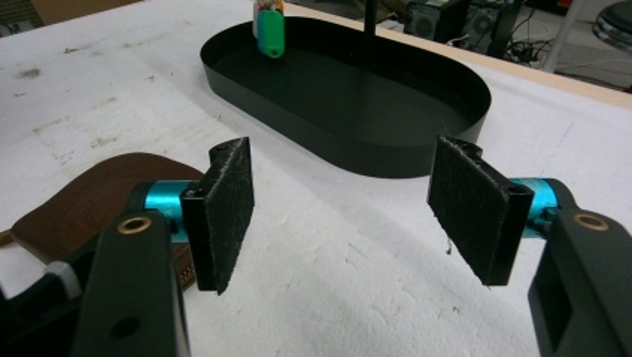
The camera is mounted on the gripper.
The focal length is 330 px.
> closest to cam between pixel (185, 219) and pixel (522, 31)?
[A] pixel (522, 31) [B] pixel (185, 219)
B
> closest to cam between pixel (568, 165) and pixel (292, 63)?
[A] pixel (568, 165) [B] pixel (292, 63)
A
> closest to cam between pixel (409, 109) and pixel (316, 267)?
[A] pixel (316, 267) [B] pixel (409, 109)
A
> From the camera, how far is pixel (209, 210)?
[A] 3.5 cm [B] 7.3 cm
B
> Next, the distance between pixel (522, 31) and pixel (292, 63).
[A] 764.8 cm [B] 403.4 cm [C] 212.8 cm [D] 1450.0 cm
C
